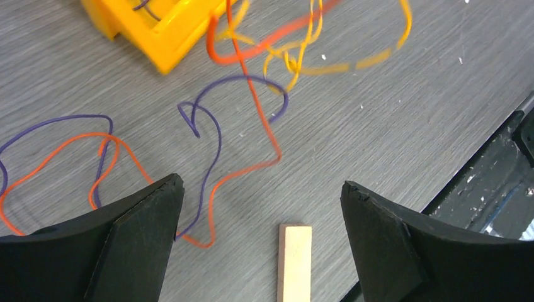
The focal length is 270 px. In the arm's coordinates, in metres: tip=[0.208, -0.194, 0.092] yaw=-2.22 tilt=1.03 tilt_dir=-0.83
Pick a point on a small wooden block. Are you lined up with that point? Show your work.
Small wooden block: at (295, 234)
Spot straight below the gripper: (234, 185)
Gap right in the image ≈ 0.049 m
Gap up in the image ≈ -0.040 m
Image right, in the arm's axes = (cos(yaw), sin(yaw)) = (cos(-2.22), sin(-2.22)) = (-0.605, -0.797)
Image up, in the arm's axes = (-sin(yaw), cos(yaw)) = (0.797, -0.605)
Move = gap right × image right + gap up × image up = 0.049 × (-0.605, -0.797) + (-0.040) × (0.797, -0.605) = (-0.062, -0.015) m
Goal = tip + move = (0.208, -0.194) + (-0.062, -0.015) = (0.146, -0.209) m
Length of the move = √((-0.062)² + (-0.015)²) = 0.064 m
Lined up (within 0.02 m)? 0.064 ≥ 0.02, so no
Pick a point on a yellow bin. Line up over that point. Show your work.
Yellow bin: at (164, 37)
Spot straight below the gripper: (234, 185)
Gap right in the image ≈ -0.057 m
Gap up in the image ≈ 0.098 m
Image right, in the arm's axes = (cos(yaw), sin(yaw)) = (cos(-2.22), sin(-2.22)) = (-0.605, -0.797)
Image up, in the arm's axes = (-sin(yaw), cos(yaw)) = (0.797, -0.605)
Move = gap right × image right + gap up × image up = -0.057 × (-0.605, -0.797) + 0.098 × (0.797, -0.605) = (0.113, -0.014) m
Goal = tip + move = (0.208, -0.194) + (0.113, -0.014) = (0.321, -0.208) m
Length of the move = √(0.113² + (-0.014)²) = 0.114 m
Lined up before moving (within 0.02 m)? 0.114 ≥ 0.02, so no
